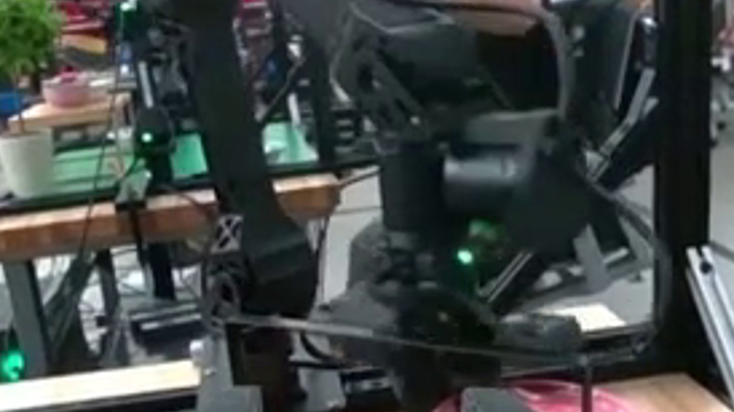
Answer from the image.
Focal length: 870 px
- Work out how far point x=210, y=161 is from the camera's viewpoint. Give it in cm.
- ~70.1 centimetres
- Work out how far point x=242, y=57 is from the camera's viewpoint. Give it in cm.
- ~69.6 centimetres
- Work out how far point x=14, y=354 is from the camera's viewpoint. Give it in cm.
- ~203.6 centimetres
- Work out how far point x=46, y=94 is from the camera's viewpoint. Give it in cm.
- ~215.1 centimetres
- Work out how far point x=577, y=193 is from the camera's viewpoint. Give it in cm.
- ~52.1 centimetres
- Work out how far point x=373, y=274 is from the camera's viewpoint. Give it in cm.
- ~56.7 centimetres
